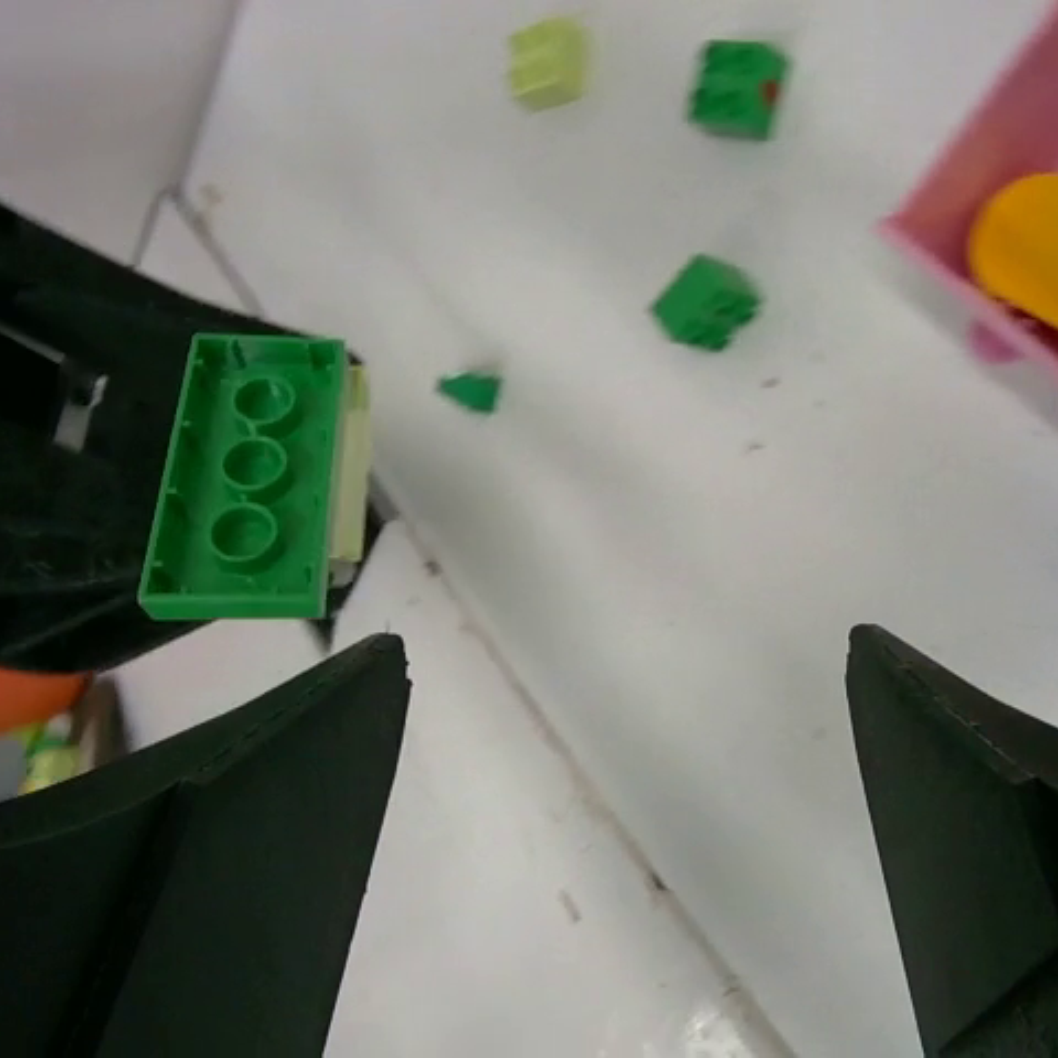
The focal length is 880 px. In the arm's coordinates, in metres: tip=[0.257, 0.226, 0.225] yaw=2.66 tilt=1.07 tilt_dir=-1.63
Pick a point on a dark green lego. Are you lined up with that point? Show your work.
Dark green lego: pixel (732, 100)
Spot straight below the gripper: (984, 607)
Error right in the image ≈ -0.081 m
Error up in the image ≈ 0.200 m
Image right, in the arm's axes = (cos(yaw), sin(yaw)) = (cos(2.66), sin(2.66)) = (-0.886, 0.463)
Image up, in the arm's axes = (-sin(yaw), cos(yaw)) = (-0.463, -0.886)
Move = error right * image right + error up * image up = -0.081 * (-0.886, 0.463) + 0.200 * (-0.463, -0.886) = (-0.021, -0.215) m
Goal = tip + move = (0.257, 0.226) + (-0.021, -0.215) = (0.236, 0.011) m
Length of the move = sqrt((-0.021)^2 + (-0.215)^2) = 0.216 m
Lined up (within 0.02 m)? 0.216 >= 0.02, so no
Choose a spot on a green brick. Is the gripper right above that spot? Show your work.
Green brick: pixel (239, 545)
Spot straight below the gripper: (984, 607)
Error right in the image ≈ -0.072 m
Error up in the image ≈ 0.020 m
Image right, in the arm's axes = (cos(yaw), sin(yaw)) = (cos(2.66), sin(2.66)) = (-0.886, 0.463)
Image up, in the arm's axes = (-sin(yaw), cos(yaw)) = (-0.463, -0.886)
Move = error right * image right + error up * image up = -0.072 * (-0.886, 0.463) + 0.020 * (-0.463, -0.886) = (0.055, -0.051) m
Goal = tip + move = (0.257, 0.226) + (0.055, -0.051) = (0.312, 0.175) m
Length of the move = sqrt(0.055^2 + (-0.051)^2) = 0.075 m
Lined up (within 0.02 m)? 0.075 >= 0.02, so no
